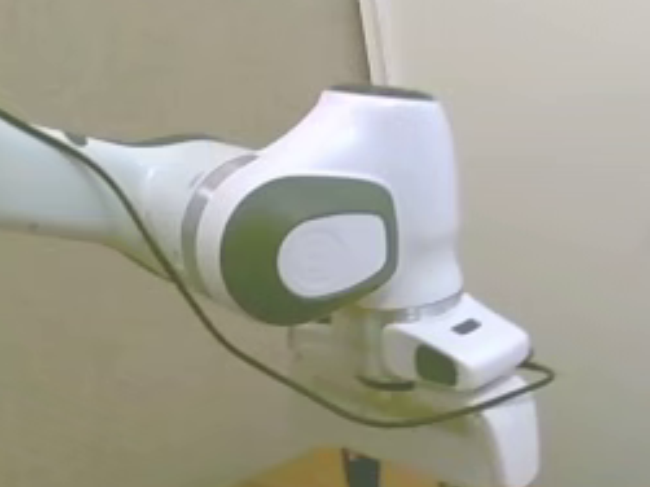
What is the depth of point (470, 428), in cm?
64.6
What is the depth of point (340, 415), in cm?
72.1
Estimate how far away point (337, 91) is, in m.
0.60
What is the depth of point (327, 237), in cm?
56.0
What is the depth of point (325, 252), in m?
0.56
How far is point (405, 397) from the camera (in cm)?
67.5
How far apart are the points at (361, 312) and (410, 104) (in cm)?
13.1
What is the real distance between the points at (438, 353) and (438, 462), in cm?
9.0
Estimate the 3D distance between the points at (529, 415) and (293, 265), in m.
0.18
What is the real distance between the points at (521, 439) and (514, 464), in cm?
1.7
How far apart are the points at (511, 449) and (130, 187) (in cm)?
28.2
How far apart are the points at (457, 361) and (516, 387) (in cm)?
4.9
